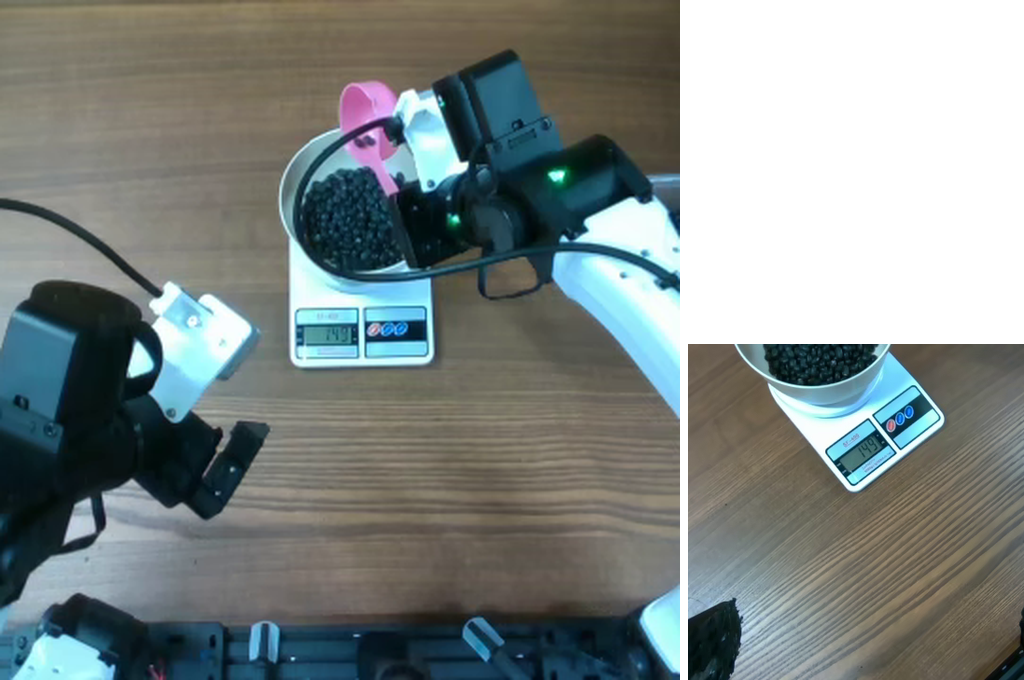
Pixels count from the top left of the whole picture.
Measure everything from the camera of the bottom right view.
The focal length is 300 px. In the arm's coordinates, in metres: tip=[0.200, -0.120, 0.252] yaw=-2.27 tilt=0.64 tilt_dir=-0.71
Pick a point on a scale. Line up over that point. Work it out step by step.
Scale: pixel (869, 447)
Where the gripper would land: (885, 582)
Error right in the picture ≈ -0.020 m
Error up in the picture ≈ 0.158 m
Picture right, in the arm's axes = (cos(yaw), sin(yaw)) = (cos(-2.27), sin(-2.27)) = (-0.644, -0.765)
Picture up, in the arm's axes = (-sin(yaw), cos(yaw)) = (0.765, -0.644)
Move = error right × picture right + error up × picture up = -0.020 × (-0.644, -0.765) + 0.158 × (0.765, -0.644) = (0.134, -0.086) m
New position = tip + move = (0.200, -0.120) + (0.134, -0.086) = (0.334, -0.206) m
Length of the move = √(0.134² + (-0.086)²) = 0.159 m
Lined up to begin with (within 0.02 m)? 0.159 ≥ 0.02, so no
